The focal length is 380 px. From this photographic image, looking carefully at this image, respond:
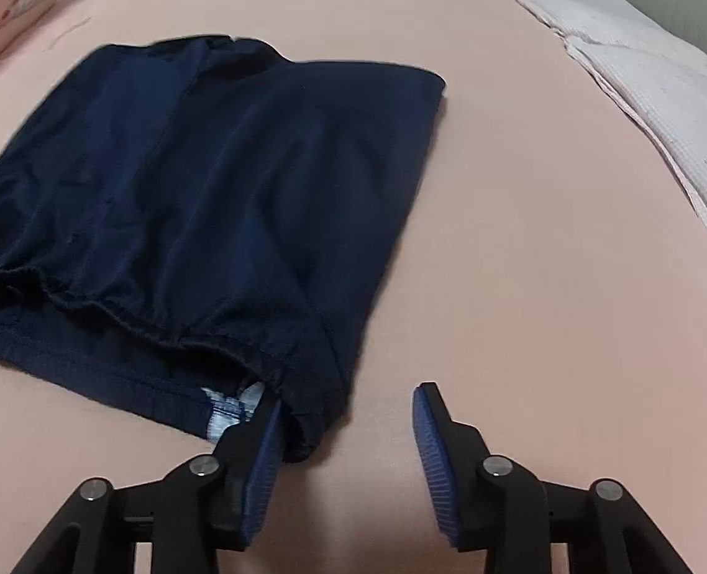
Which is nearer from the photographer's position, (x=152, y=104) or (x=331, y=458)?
(x=331, y=458)

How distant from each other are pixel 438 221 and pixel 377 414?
99 mm

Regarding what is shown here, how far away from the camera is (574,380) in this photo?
139 millimetres

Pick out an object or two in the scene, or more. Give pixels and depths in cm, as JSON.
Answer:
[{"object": "cloth", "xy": [231, 184], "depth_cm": 16.5}]

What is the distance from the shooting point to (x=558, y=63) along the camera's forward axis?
13.32 inches

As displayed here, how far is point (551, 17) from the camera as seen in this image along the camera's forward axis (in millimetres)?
424

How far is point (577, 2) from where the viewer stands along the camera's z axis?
431 mm

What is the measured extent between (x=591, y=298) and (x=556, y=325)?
3.1cm

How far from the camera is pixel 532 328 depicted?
152mm

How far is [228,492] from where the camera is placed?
69mm

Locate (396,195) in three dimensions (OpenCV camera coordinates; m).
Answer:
(0.021, -0.044, 0.182)

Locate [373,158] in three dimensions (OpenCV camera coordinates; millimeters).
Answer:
(11, -67, 193)

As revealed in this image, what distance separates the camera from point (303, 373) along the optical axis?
119 mm

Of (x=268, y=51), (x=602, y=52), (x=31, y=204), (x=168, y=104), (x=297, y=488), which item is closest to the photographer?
(x=297, y=488)

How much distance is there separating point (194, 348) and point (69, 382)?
0.062 meters

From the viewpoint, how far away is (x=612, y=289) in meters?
0.167

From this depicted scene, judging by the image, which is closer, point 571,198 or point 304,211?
point 304,211

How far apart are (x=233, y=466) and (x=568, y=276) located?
0.555 feet
